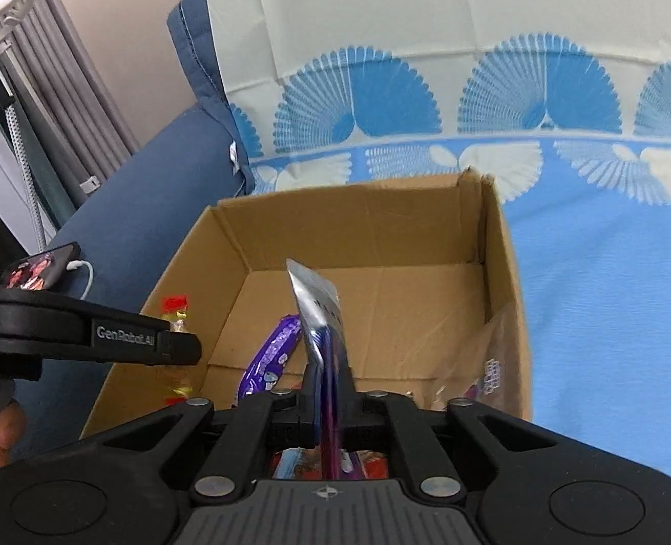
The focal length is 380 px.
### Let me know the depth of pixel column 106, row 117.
About 83.5 cm

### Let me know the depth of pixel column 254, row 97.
About 57.1 cm

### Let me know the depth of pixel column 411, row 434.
About 7.5 cm

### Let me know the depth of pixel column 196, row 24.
About 51.8 cm

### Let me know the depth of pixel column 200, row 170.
About 53.2 cm

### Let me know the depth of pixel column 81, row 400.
About 30.6 cm

